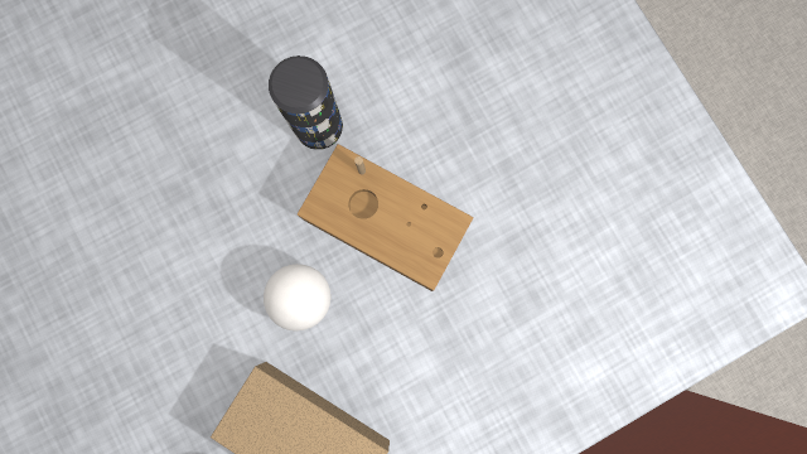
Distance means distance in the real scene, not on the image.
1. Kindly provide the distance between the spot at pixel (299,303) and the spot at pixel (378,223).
around 109mm
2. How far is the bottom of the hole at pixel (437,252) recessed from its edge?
around 6mm
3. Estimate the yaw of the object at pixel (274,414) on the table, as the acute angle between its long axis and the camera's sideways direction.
around 32°
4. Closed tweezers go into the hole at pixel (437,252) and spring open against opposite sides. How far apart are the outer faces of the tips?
around 11mm
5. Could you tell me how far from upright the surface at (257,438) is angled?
around 90°
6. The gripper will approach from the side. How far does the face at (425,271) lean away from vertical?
around 90°
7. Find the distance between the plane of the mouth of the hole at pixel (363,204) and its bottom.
around 12mm
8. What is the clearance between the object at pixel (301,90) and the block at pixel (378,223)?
around 14mm
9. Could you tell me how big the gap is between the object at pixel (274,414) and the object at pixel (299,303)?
around 43mm
